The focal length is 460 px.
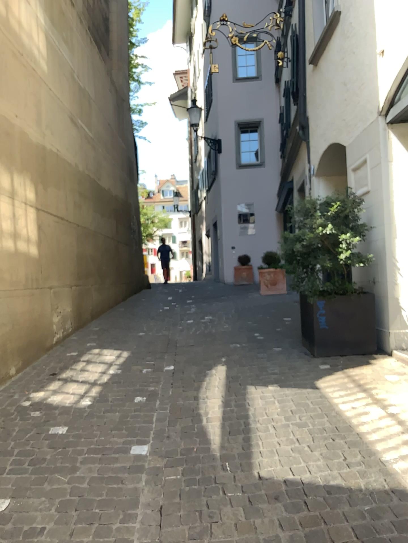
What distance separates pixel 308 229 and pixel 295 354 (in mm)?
1276

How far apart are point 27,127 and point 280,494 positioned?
4409 millimetres

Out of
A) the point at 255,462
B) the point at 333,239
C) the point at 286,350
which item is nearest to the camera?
the point at 255,462

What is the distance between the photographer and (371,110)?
4.73 metres

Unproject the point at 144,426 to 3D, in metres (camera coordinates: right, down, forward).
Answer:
(-0.42, 1.08, 3.15)

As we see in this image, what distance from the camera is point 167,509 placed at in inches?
87.1

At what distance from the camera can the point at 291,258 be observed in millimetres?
4820

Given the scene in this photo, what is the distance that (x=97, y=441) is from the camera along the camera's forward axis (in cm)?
293

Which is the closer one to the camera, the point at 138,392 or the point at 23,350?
the point at 138,392

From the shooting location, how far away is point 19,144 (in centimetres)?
466

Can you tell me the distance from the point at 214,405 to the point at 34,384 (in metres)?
1.66

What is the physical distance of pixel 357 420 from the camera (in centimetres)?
299

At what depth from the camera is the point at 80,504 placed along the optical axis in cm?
226

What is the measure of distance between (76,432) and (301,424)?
1499mm

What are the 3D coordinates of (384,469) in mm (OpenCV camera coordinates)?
(949, 1051, 2410)

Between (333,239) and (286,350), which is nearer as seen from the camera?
(333,239)

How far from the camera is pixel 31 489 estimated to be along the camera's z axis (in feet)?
7.83

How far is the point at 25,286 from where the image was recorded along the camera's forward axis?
461 cm

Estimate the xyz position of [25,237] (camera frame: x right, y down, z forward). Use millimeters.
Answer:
(-1833, -331, 4668)

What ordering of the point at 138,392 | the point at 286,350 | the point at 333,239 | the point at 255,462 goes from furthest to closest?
the point at 286,350
the point at 333,239
the point at 138,392
the point at 255,462

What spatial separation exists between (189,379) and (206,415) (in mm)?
825

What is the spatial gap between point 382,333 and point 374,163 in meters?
1.76
